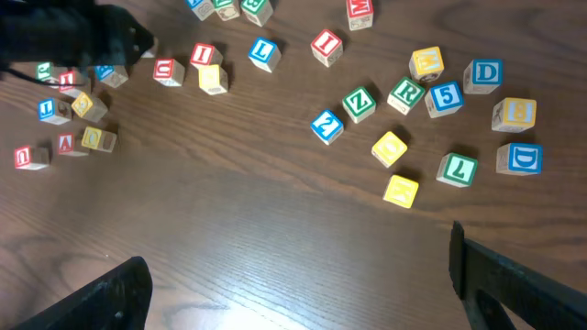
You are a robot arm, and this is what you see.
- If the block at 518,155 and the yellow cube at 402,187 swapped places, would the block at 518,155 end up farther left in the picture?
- Yes.
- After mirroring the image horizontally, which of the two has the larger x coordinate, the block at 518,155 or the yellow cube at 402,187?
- The yellow cube.
